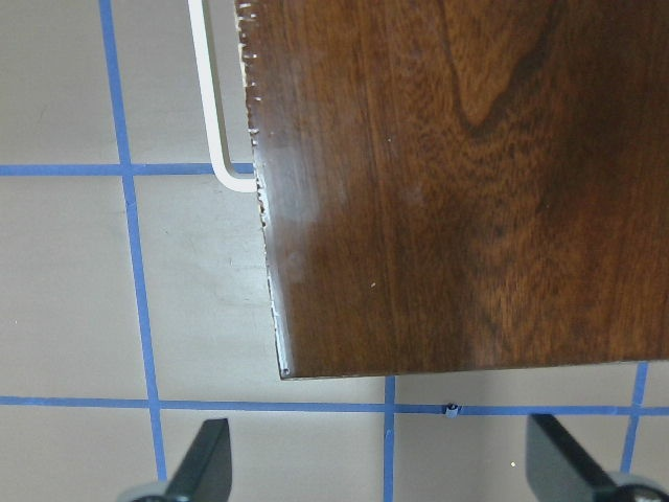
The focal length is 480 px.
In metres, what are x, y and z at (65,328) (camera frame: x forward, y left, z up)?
(0.482, 0.271, -0.076)

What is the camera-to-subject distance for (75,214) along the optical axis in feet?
1.48

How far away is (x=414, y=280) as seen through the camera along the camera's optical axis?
0.23 m

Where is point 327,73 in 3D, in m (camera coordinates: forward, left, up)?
(0.208, 0.004, 0.077)

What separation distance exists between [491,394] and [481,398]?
1.1 centimetres

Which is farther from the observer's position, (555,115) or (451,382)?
(451,382)

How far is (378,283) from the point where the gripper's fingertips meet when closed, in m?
0.08

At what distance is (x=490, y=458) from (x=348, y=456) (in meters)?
0.14

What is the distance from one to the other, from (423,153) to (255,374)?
1.110 ft

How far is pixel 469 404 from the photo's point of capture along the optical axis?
18.96 inches

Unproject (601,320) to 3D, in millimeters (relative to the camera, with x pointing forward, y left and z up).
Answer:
(231, -126, -32)

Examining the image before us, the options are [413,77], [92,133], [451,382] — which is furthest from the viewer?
[451,382]

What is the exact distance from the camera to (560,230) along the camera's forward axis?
0.22m

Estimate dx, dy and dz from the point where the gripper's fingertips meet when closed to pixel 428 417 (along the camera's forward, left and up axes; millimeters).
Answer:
(327, -79, -108)

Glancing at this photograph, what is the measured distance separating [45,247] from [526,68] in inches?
17.57

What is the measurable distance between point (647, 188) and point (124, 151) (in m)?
0.40

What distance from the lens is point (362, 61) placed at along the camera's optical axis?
0.21 m

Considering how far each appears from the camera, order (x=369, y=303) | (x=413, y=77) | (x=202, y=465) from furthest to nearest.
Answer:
(x=369, y=303), (x=413, y=77), (x=202, y=465)

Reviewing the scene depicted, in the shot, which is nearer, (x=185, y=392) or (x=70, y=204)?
(x=70, y=204)

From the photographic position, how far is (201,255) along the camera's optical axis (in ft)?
1.49

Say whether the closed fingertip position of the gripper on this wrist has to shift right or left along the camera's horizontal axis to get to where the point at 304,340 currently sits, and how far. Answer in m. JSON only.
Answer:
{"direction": "left", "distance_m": 0.029}

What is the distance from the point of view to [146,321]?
475 millimetres

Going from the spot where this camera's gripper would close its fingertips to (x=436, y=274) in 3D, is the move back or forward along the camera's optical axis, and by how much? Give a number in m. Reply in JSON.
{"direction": "forward", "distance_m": 0.068}

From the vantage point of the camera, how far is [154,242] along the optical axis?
0.45 meters

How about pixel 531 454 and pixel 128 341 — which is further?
pixel 128 341

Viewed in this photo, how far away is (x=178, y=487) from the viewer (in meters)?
0.11

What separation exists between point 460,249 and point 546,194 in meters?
0.04
